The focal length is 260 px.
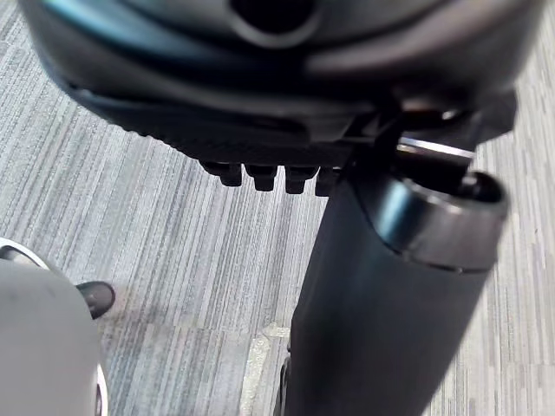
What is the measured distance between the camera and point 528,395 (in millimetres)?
796

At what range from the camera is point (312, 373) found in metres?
0.062

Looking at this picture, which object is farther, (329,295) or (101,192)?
(101,192)

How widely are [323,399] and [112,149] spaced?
606 millimetres

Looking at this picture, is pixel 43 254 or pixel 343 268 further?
pixel 43 254

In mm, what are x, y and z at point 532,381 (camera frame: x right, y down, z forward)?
(809, 536, 815)

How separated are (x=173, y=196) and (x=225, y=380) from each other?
38.6 cm

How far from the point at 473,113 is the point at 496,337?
103.8 centimetres

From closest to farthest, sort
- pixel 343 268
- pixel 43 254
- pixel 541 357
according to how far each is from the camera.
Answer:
1. pixel 343 268
2. pixel 43 254
3. pixel 541 357

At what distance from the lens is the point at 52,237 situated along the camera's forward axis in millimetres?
459

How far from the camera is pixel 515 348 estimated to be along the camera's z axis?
2.658 feet

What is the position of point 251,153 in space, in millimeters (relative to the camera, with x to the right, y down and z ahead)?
(-8, -15, 59)

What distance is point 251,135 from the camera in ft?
0.163

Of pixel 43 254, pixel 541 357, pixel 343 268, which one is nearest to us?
pixel 343 268

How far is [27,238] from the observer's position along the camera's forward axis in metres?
0.446

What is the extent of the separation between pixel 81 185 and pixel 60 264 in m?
0.149

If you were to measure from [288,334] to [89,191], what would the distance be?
0.492 meters

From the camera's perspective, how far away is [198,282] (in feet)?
1.718

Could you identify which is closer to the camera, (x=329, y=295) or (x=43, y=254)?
(x=329, y=295)

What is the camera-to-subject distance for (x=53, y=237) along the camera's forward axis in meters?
0.459

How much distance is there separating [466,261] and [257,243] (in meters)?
0.547

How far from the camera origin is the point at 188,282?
518 mm

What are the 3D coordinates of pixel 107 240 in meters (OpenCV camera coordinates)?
(-0.338, 0.040, 0.487)
